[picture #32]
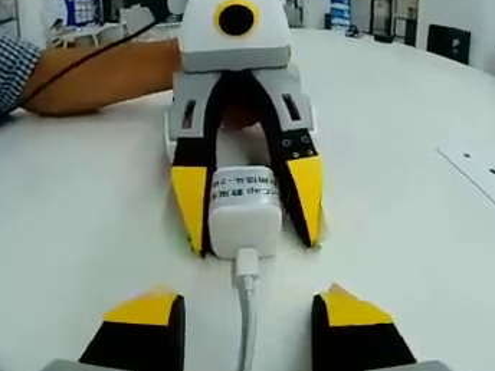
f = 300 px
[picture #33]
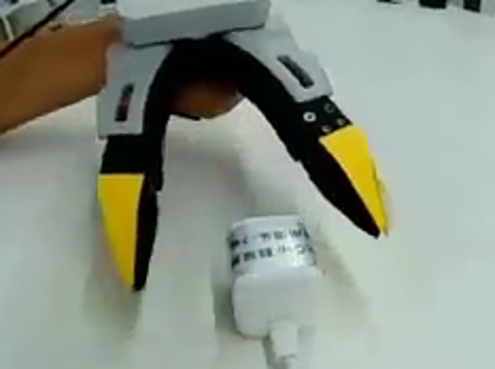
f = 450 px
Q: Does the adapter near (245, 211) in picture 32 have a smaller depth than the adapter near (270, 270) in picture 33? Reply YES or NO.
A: YES
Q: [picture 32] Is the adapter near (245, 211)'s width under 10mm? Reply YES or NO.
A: NO
